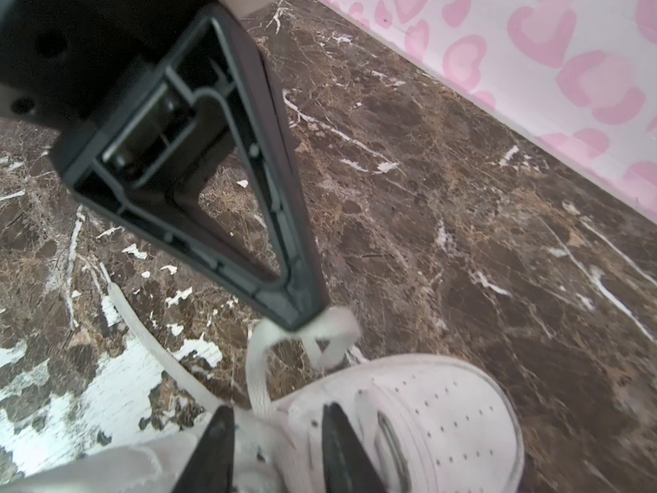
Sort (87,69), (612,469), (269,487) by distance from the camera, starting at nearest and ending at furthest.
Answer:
(87,69), (269,487), (612,469)

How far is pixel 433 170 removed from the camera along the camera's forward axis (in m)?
0.340

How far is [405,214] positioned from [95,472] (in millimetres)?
269

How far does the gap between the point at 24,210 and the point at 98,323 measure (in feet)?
0.450

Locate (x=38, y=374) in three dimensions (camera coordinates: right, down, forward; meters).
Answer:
(-0.191, 0.079, 0.189)

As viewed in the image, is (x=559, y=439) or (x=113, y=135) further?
(x=559, y=439)

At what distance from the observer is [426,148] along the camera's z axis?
357mm

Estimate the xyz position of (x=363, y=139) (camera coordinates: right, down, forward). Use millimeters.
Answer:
(34, -106, 351)

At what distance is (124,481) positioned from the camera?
94mm

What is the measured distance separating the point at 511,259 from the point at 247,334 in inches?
8.69

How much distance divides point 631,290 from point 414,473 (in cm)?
25.4

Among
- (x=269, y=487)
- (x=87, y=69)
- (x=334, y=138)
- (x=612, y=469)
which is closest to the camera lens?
(x=87, y=69)

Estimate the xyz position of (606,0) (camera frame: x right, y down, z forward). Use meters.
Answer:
(0.243, -0.206, 0.326)

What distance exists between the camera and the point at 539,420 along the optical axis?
22.9 centimetres

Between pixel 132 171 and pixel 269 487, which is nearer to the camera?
pixel 132 171

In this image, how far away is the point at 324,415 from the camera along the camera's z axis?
9.0 cm

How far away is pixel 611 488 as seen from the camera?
0.216 m

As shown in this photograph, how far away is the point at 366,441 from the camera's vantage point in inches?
5.55

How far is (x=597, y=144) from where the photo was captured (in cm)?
37.8

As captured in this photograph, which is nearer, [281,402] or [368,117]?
[281,402]

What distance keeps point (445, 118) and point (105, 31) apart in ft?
1.239

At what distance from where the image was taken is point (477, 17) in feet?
1.335

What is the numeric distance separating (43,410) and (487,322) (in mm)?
304
